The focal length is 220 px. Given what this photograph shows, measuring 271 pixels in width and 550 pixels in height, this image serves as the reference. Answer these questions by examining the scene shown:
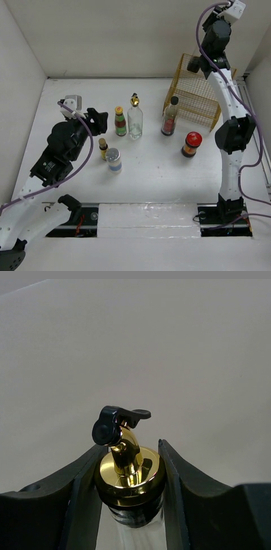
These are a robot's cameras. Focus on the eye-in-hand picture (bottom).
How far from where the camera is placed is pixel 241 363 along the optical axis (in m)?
0.32

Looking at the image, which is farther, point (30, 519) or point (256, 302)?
point (256, 302)

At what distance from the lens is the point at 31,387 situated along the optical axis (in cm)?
25.1

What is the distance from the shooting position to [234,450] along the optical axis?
0.40 metres

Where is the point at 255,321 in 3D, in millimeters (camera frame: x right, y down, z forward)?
(167, -129, 304)

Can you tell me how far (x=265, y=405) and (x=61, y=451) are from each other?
336mm

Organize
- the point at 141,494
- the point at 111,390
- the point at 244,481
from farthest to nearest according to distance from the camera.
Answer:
the point at 244,481 → the point at 111,390 → the point at 141,494

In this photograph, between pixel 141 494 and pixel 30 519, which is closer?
pixel 30 519

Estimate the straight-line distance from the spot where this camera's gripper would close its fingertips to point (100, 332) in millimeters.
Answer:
156

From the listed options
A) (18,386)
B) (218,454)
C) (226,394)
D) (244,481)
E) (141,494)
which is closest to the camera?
(141,494)

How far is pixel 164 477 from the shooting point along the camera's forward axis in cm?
10.8

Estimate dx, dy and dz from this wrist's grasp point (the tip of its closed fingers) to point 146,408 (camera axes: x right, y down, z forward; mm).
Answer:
(17, -28, 157)

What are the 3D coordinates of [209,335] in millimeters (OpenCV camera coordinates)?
(98, -104, 292)

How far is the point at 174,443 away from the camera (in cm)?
34.6

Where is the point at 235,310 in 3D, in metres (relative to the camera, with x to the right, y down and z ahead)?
(0.131, -0.137, 0.289)

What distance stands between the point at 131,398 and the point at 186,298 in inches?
5.48

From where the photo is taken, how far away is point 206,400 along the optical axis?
332mm

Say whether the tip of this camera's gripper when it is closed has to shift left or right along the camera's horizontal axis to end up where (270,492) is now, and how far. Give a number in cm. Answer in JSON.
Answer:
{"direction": "right", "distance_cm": 2.2}

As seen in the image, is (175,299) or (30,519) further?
(175,299)

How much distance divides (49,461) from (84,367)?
0.13 metres

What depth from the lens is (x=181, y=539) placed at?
2.66 inches

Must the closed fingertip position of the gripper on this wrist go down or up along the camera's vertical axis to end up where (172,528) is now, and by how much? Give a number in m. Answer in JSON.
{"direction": "down", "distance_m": 0.024}

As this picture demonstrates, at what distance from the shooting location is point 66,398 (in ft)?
0.88

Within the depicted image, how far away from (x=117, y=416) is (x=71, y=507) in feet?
0.14

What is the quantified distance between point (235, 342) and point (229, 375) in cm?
4.6

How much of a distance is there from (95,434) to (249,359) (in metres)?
0.31

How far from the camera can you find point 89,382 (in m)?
0.27
